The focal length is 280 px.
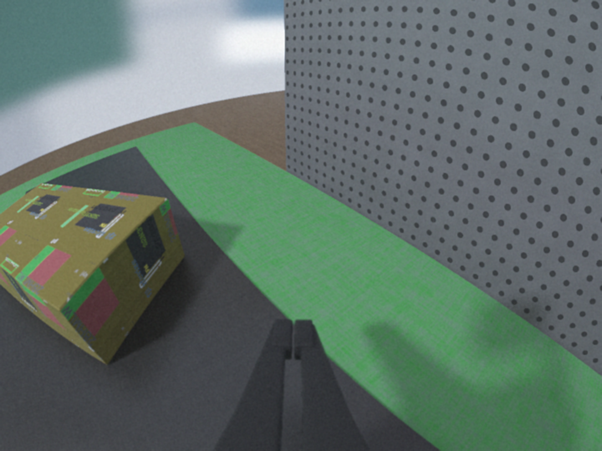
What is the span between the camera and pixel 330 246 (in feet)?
0.747

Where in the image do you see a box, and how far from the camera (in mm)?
(88, 260), 128 mm

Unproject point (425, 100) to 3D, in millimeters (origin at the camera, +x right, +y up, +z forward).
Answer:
(202, 202, 400)

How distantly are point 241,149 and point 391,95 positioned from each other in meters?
0.277

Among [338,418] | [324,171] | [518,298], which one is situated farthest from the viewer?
[324,171]

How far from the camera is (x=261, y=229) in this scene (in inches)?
9.71

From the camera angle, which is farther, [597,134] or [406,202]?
[406,202]

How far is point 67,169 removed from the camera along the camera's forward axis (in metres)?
0.393

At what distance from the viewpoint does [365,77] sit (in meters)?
0.472

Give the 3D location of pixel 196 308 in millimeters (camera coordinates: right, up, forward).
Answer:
(-68, -54, 172)

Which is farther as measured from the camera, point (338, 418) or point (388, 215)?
point (388, 215)

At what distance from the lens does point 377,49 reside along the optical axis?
42.5 cm

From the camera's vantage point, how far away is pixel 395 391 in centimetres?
12.9

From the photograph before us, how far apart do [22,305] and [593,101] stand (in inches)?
25.11

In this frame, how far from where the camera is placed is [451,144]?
0.395m

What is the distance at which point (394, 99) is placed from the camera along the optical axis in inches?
17.60

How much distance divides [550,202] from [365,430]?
0.389 m
